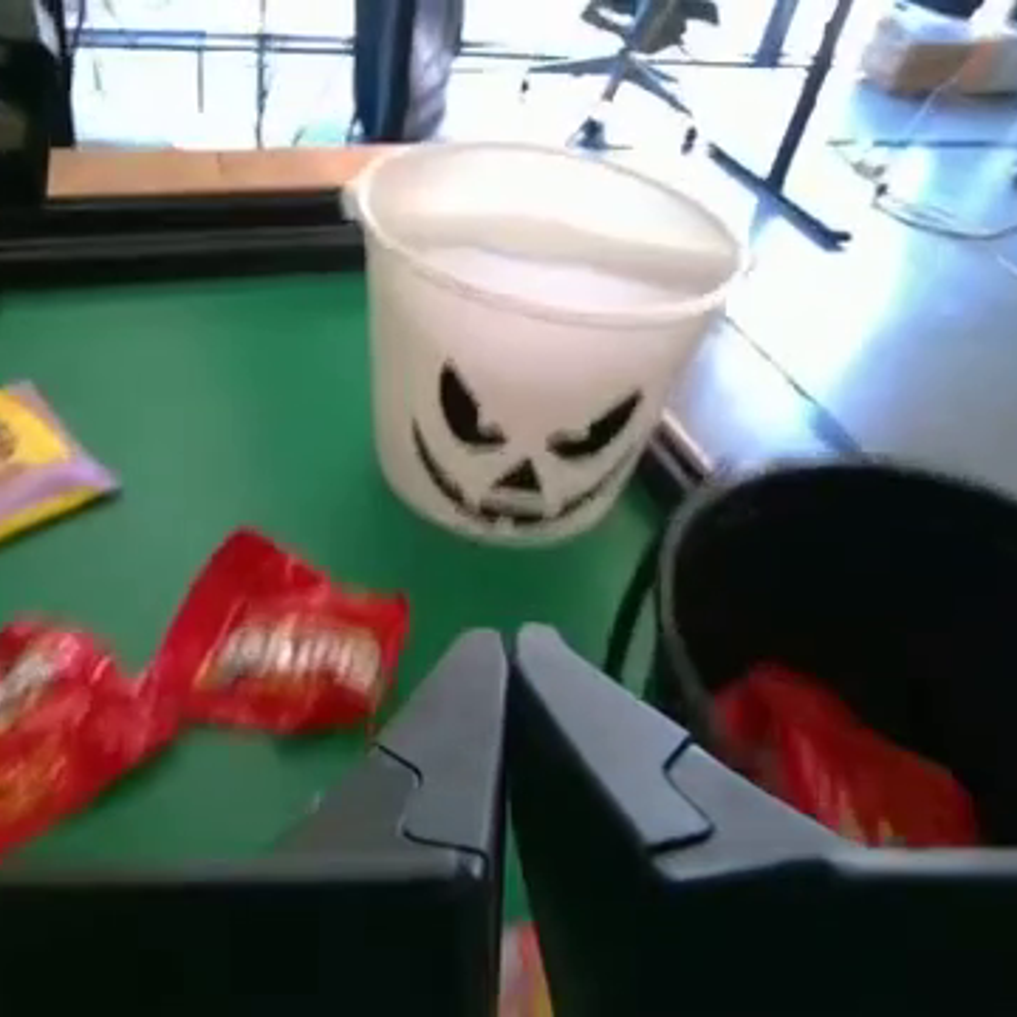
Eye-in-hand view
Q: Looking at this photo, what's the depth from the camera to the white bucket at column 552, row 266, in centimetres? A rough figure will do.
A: 41 cm
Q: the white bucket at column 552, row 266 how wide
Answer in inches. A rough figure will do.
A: 5 in
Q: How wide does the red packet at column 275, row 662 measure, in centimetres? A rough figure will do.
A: 8 cm
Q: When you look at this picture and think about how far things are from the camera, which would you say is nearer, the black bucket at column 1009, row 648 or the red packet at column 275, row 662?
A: The black bucket
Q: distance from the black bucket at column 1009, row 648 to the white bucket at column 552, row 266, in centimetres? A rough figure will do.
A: 23 cm
